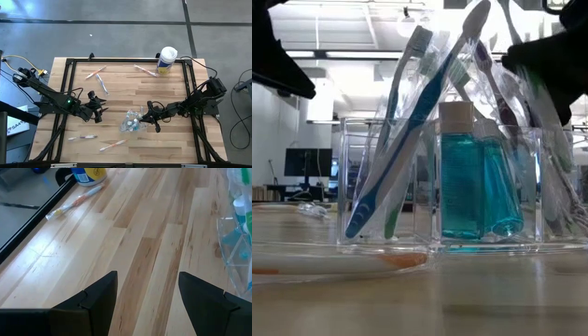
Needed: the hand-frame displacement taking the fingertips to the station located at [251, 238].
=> 14 centimetres to the right, 1 centimetre up and 8 centimetres forward
